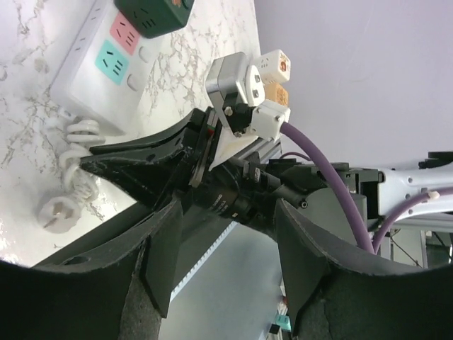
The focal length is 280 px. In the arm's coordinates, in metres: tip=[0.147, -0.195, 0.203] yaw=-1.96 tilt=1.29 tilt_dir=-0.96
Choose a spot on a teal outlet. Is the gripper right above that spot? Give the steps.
Teal outlet: pixel (112, 63)
Spot straight below the gripper: (32, 200)
Error right in the image: about 0.052 m
Error up in the image: about 0.138 m
Image right, in the arm's axes = (cos(yaw), sin(yaw)) = (cos(-1.96), sin(-1.96)) = (-0.379, -0.925)
Image up, in the arm's axes = (-sin(yaw), cos(yaw)) = (0.925, -0.379)
Move = error right * image right + error up * image up = 0.052 * (-0.379, -0.925) + 0.138 * (0.925, -0.379) = (0.108, -0.100) m
Target = tip + move = (0.147, -0.195) + (0.108, -0.100) = (0.255, -0.295) m
Length of the move = sqrt(0.108^2 + (-0.100)^2) = 0.147 m
Lined up (within 0.02 m)? 0.147 >= 0.02, so no
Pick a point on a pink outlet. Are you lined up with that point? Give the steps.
Pink outlet: pixel (123, 31)
Spot straight below the gripper: (32, 200)
Error right in the image: about 0.065 m
Error up in the image: about 0.179 m
Image right, in the arm's axes = (cos(yaw), sin(yaw)) = (cos(-1.96), sin(-1.96)) = (-0.379, -0.925)
Image up, in the arm's axes = (-sin(yaw), cos(yaw)) = (0.925, -0.379)
Move = error right * image right + error up * image up = 0.065 * (-0.379, -0.925) + 0.179 * (0.925, -0.379) = (0.141, -0.128) m
Target = tip + move = (0.147, -0.195) + (0.141, -0.128) = (0.288, -0.323) m
Length of the move = sqrt(0.141^2 + (-0.128)^2) = 0.190 m
Lined up (within 0.02 m)? 0.190 >= 0.02, so no
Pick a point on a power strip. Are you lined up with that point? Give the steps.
Power strip: pixel (100, 83)
Spot straight below the gripper: (32, 200)
Error right in the image: about 0.040 m
Error up in the image: about 0.114 m
Image right, in the arm's axes = (cos(yaw), sin(yaw)) = (cos(-1.96), sin(-1.96)) = (-0.379, -0.925)
Image up, in the arm's axes = (-sin(yaw), cos(yaw)) = (0.925, -0.379)
Move = error right * image right + error up * image up = 0.040 * (-0.379, -0.925) + 0.114 * (0.925, -0.379) = (0.090, -0.080) m
Target = tip + move = (0.147, -0.195) + (0.090, -0.080) = (0.237, -0.275) m
Length of the move = sqrt(0.090^2 + (-0.080)^2) = 0.120 m
Lined up (within 0.02 m)? 0.120 >= 0.02, so no
